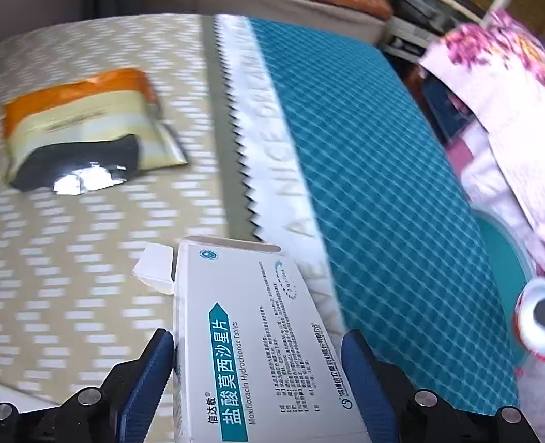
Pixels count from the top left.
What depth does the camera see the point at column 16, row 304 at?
roughly 14.0 cm
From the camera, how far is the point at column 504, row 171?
roughly 47.8 cm
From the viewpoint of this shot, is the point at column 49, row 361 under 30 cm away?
yes
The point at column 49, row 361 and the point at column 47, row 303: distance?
roughly 3.5 cm
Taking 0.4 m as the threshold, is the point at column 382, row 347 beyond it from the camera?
no
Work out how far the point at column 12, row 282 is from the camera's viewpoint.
roughly 14.5 cm
